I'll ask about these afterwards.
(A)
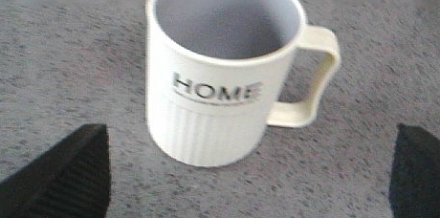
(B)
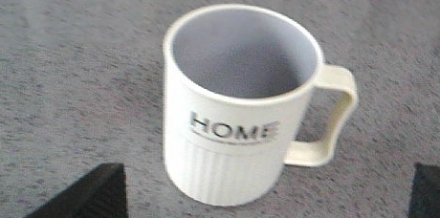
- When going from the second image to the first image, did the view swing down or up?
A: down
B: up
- A: down
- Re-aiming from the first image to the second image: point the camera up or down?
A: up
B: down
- A: up
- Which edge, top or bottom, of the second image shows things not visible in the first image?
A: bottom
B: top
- B: top
